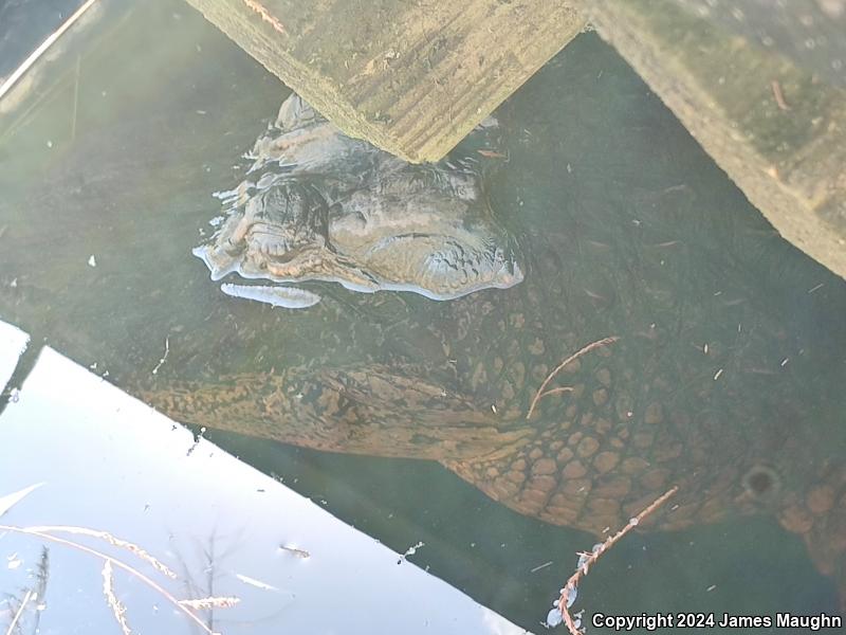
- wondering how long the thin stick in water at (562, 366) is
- 57 mm or so.
